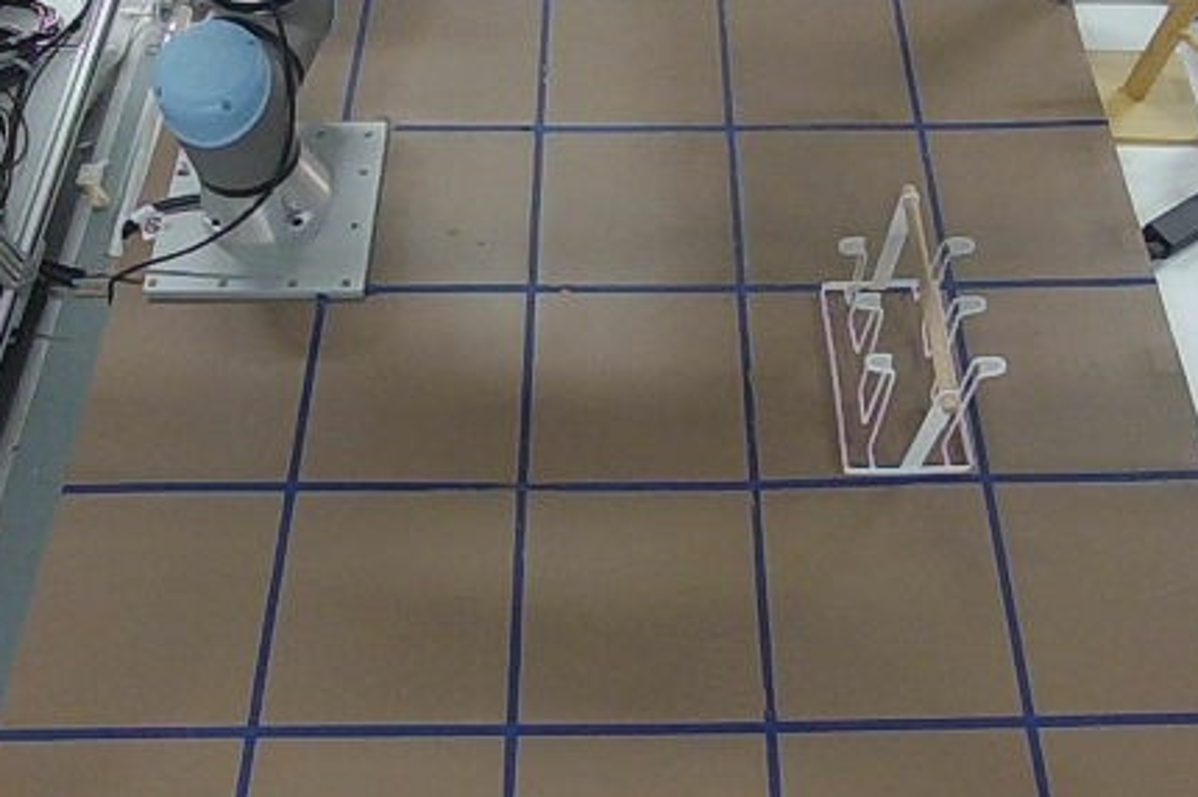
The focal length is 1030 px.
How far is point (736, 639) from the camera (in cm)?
98.1
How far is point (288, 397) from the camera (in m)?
1.114
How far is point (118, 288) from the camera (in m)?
1.185
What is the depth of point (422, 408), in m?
1.105
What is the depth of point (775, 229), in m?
1.219
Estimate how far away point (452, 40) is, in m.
1.371
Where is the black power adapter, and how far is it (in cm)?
(1191, 218), 129.1 cm
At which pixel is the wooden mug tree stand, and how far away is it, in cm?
(1152, 93), 140.0 cm
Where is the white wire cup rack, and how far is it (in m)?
(904, 380), 1.111 m
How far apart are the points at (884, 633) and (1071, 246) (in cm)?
52.3
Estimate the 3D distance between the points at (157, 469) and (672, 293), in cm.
58.3
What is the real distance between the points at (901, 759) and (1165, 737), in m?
0.242
